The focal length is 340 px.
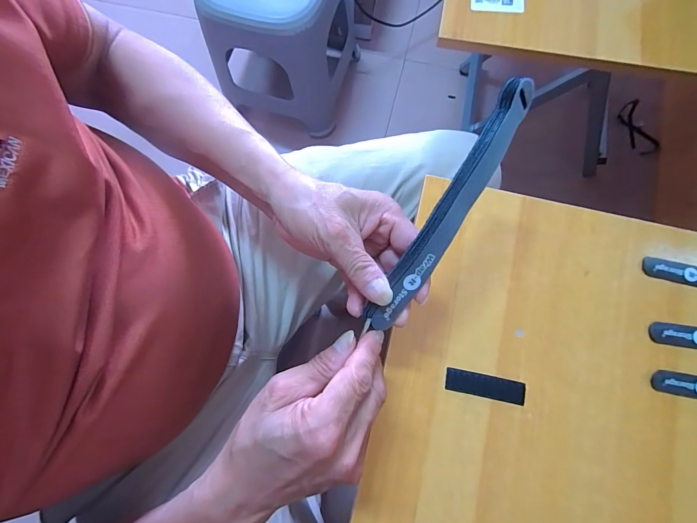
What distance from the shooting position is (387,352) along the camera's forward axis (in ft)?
1.015

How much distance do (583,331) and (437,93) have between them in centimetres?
84.7

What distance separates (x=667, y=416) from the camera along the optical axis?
294mm

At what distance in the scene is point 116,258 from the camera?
0.787 feet

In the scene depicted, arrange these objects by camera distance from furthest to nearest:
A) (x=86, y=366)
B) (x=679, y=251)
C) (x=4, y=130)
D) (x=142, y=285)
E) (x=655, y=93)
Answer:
(x=655, y=93) → (x=679, y=251) → (x=142, y=285) → (x=86, y=366) → (x=4, y=130)

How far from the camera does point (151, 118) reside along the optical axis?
0.302 meters

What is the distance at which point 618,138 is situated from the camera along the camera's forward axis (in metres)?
0.886

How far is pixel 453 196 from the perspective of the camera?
23.2 centimetres

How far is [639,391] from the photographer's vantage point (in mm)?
300

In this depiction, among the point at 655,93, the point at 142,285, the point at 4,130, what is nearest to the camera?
the point at 4,130

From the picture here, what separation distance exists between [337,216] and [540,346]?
0.724 ft

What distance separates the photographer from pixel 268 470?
21.0 centimetres

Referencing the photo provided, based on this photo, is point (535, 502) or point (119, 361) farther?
point (535, 502)

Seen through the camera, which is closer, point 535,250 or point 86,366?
point 86,366

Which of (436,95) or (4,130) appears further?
(436,95)

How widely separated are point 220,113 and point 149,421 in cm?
25.8

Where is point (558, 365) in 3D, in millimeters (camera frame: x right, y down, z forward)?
(187, 93, 304)

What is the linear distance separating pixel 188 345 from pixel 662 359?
0.414m

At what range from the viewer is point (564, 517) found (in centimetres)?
27.7

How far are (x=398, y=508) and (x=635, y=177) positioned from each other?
97.4 cm

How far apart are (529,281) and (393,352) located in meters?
0.146

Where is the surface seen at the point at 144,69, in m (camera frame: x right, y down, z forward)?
(-0.173, -0.163, 0.290)

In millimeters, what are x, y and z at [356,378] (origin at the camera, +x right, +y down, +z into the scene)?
(5, 75, 219)
